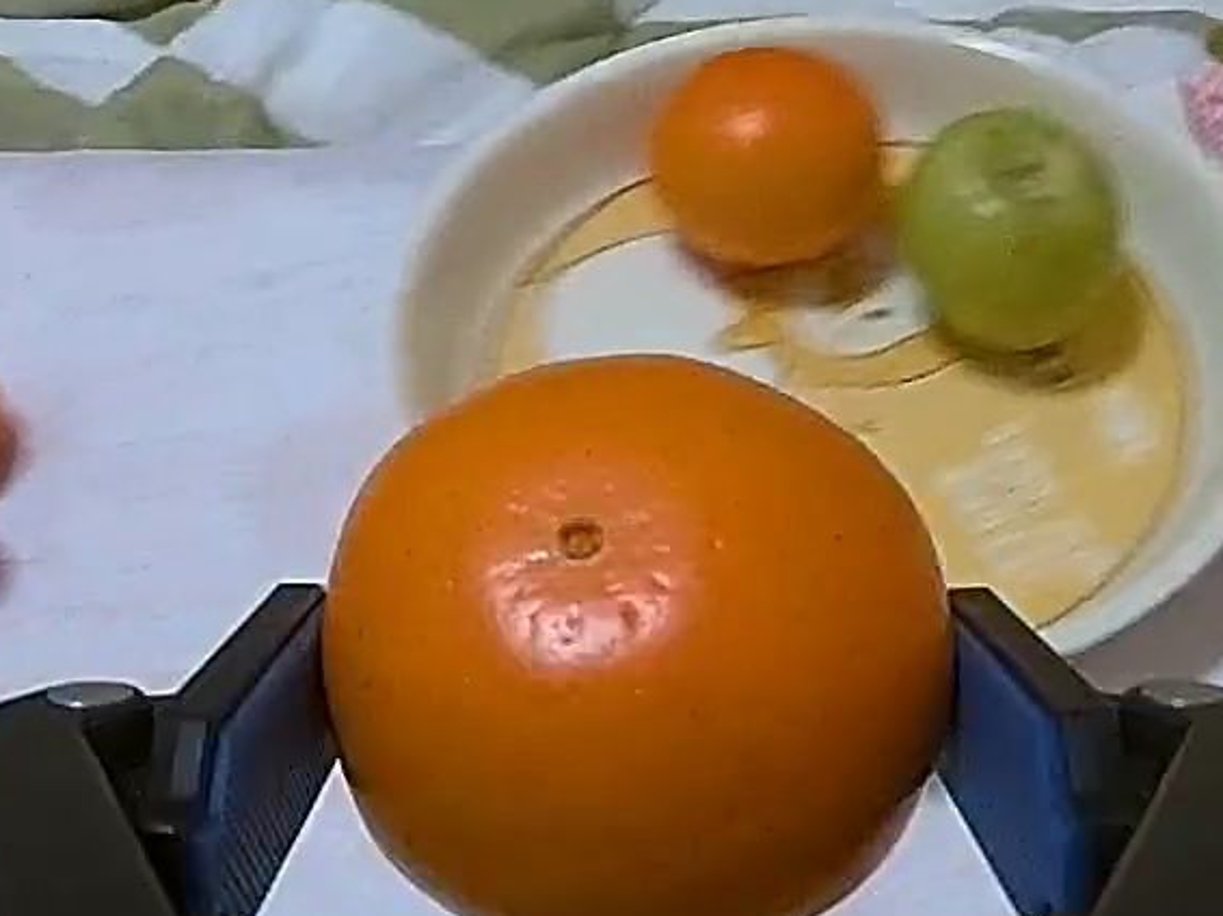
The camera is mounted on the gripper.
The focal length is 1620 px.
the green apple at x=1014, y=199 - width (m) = 0.05
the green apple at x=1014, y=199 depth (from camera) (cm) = 34
